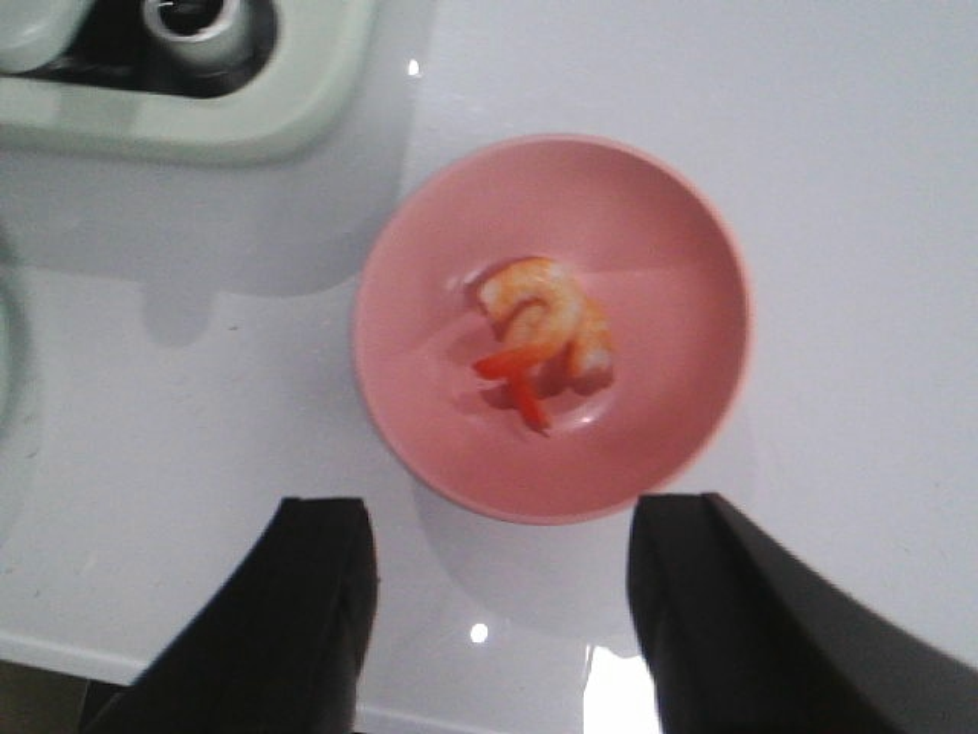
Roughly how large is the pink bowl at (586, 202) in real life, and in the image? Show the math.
True size ~ 13.6 cm
Edges: (402, 458), (700, 197)
Apparent size = sqrt((700 - 402)**2 + (458 - 197)**2) = 396 px
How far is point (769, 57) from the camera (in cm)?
33.4
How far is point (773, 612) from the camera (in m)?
0.082
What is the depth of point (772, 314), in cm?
31.1
